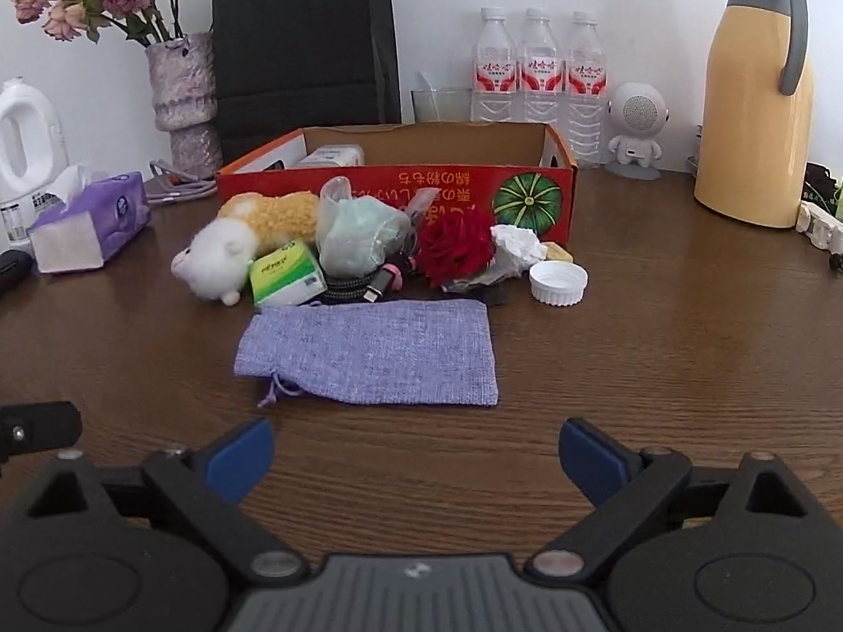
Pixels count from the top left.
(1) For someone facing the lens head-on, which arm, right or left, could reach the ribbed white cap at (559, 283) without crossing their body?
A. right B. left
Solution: B. left
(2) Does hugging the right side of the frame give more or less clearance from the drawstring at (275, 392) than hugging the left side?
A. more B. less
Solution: A. more
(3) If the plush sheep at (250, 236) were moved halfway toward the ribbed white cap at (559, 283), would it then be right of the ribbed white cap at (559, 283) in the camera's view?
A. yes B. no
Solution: B. no
